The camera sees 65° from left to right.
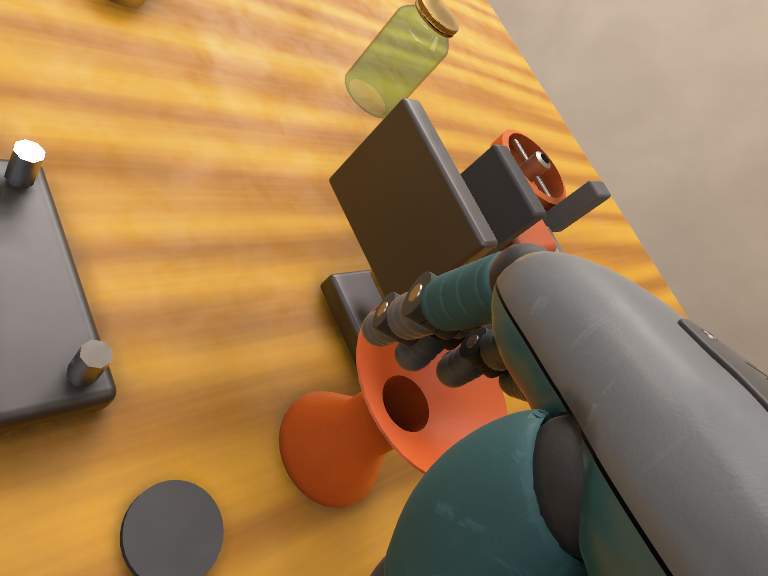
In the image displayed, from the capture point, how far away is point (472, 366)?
0.722ft

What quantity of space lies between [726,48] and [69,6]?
5.628 ft

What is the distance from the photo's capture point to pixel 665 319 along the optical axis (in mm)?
106

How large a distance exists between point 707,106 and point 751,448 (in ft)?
6.152

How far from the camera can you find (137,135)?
39.6cm

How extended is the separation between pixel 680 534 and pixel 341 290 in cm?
35.1

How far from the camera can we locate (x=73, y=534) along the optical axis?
0.261m

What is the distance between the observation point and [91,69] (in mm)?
399

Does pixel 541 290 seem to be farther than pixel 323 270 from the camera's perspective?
No

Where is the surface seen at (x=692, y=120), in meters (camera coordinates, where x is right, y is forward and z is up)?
(0.862, 1.698, 0.468)

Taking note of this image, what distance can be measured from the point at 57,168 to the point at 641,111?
1.781 m

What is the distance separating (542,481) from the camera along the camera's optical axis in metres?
0.093

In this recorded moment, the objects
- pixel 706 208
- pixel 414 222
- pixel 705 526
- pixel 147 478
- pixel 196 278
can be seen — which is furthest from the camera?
pixel 706 208

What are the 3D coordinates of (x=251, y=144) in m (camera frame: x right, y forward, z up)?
(-0.101, 0.461, 0.109)

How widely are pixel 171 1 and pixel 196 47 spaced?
0.048m

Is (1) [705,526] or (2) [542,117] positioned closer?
(1) [705,526]

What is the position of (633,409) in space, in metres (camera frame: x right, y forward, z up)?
(0.036, 0.087, -0.017)

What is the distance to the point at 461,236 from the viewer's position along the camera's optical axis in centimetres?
30.8

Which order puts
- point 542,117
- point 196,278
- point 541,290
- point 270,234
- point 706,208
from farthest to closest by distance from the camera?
1. point 706,208
2. point 542,117
3. point 270,234
4. point 196,278
5. point 541,290

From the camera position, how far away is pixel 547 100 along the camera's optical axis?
0.948 metres

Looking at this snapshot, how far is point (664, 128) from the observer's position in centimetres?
175.0

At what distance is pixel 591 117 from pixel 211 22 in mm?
1622

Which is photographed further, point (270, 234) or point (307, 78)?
point (307, 78)
